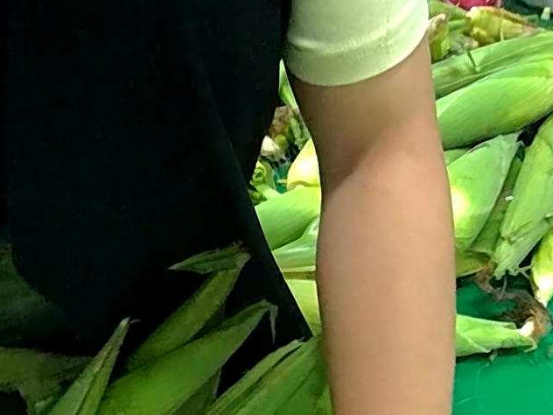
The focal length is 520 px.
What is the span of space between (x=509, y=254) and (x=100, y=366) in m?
0.399

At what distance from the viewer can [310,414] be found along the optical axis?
0.329m

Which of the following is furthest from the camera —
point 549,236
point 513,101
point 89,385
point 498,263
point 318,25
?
point 513,101

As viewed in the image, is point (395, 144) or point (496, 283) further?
point (496, 283)

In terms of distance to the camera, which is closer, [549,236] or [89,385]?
[89,385]

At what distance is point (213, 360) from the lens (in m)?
0.360

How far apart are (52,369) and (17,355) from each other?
37 millimetres

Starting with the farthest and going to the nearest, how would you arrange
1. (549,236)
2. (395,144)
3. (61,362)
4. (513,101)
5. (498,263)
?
(513,101) → (549,236) → (498,263) → (61,362) → (395,144)

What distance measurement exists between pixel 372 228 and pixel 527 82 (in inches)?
19.32

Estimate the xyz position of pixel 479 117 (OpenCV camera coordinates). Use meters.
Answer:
(0.256, -0.113, 0.657)

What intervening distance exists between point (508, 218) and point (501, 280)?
0.073 meters

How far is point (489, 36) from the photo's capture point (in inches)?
28.38

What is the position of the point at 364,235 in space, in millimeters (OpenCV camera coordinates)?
(44, 14, 263)

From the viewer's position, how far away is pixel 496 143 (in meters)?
0.597

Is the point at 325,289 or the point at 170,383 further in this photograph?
the point at 170,383

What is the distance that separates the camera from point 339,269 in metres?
0.272

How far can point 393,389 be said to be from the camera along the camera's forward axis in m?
0.235

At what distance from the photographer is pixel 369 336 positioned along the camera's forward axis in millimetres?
250

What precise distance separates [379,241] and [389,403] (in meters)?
0.074

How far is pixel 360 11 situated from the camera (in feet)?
0.723

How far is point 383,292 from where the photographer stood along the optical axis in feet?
0.824

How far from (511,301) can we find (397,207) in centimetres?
32.6

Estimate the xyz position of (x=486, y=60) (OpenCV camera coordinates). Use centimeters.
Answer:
(27.3, -19.0, 68.0)
